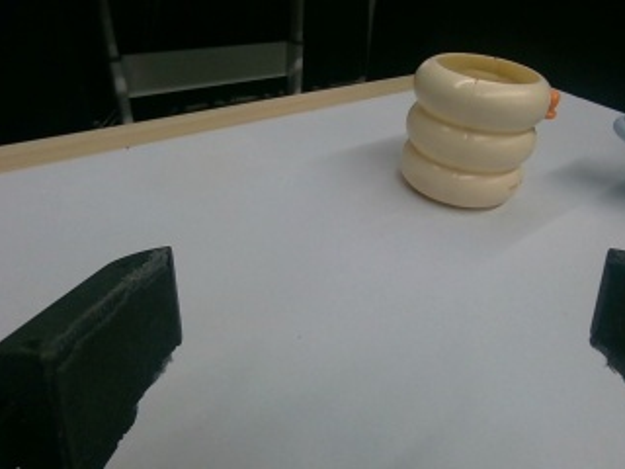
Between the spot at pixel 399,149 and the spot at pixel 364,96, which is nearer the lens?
The spot at pixel 399,149
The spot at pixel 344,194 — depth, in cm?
About 33.9 cm
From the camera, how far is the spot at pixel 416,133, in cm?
About 32.1 cm
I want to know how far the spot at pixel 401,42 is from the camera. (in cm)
About 152.0 cm
